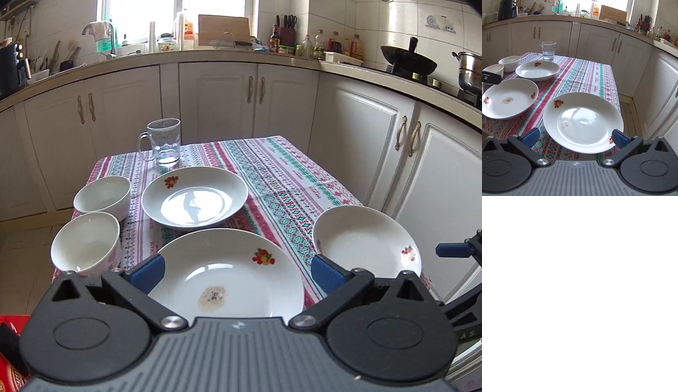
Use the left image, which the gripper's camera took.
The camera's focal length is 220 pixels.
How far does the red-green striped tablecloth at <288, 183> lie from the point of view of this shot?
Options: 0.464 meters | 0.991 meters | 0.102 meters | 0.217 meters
0.464 meters
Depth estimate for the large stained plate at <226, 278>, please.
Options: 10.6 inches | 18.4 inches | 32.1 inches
10.6 inches
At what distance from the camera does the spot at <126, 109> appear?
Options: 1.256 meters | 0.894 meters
0.894 meters
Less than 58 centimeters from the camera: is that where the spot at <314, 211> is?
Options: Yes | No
Yes
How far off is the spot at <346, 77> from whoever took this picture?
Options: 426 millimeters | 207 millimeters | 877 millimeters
877 millimeters
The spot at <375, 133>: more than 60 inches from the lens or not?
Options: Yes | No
No
